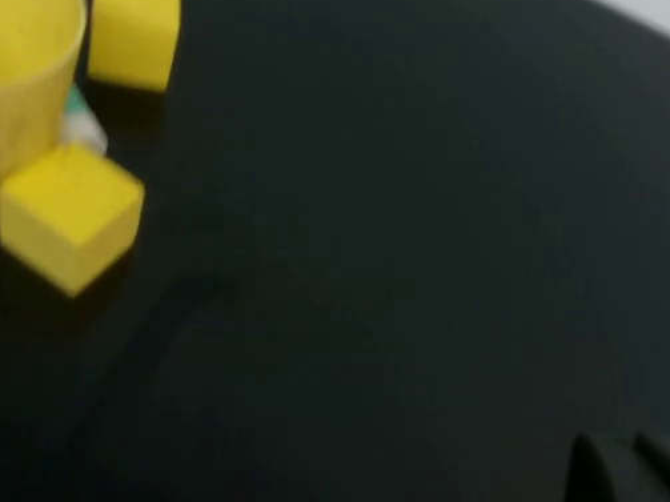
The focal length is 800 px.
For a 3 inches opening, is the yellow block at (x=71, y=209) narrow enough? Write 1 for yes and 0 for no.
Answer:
1
